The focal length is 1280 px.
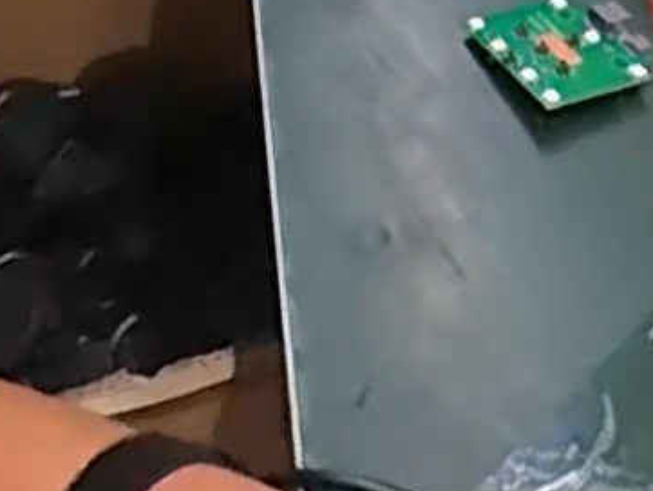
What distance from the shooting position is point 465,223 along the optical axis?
0.456 meters

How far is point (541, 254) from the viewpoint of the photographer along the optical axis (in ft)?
1.470

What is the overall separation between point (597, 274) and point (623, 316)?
0.057ft

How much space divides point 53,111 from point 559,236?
0.801 metres

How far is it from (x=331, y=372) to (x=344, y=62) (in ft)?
0.440

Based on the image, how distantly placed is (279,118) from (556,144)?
0.335ft

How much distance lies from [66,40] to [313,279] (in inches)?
29.93

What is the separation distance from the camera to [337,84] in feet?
1.593

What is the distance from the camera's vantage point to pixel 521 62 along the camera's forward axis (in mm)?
483

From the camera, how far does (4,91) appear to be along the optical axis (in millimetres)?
1158

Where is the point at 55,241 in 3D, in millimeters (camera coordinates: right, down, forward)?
(-240, -3, 1118)

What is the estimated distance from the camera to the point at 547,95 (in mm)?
467

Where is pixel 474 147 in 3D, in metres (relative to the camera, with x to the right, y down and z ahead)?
(0.054, -0.036, 0.478)

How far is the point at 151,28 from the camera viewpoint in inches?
44.71

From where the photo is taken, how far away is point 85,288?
1.134 meters

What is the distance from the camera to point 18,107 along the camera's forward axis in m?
1.169

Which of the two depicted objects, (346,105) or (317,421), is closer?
(317,421)

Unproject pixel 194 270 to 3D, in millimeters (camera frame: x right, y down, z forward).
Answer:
(-117, 22, 1125)

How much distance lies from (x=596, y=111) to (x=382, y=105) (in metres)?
0.079
